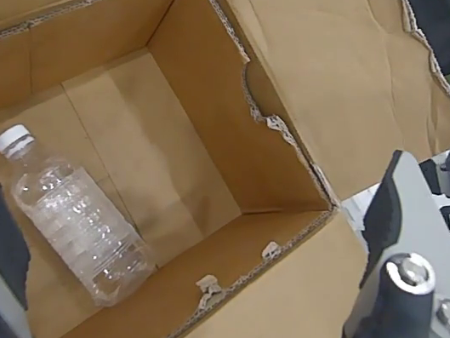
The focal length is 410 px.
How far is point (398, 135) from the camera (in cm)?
32.6
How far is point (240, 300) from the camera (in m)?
0.281
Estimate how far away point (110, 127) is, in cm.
43.8
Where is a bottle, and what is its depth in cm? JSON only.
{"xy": [93, 237], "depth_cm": 37.9}
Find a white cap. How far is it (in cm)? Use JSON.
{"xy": [17, 131], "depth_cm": 36.6}
